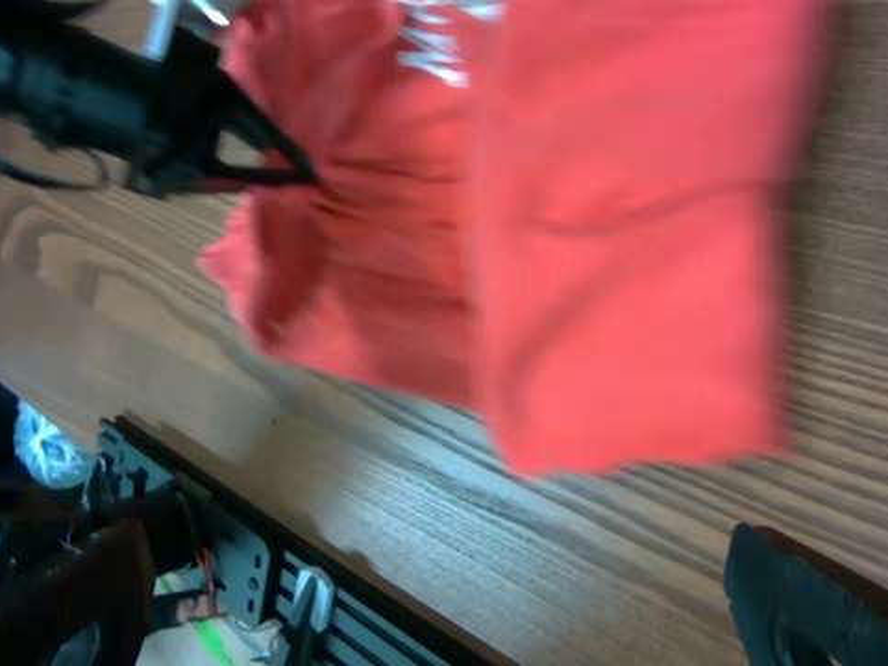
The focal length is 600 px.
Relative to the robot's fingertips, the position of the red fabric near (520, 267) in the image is higher.
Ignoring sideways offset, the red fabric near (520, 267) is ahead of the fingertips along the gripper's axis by 21.8 cm.
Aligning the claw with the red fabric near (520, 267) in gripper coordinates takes 3.4 cm to the right and 2.5 cm down.
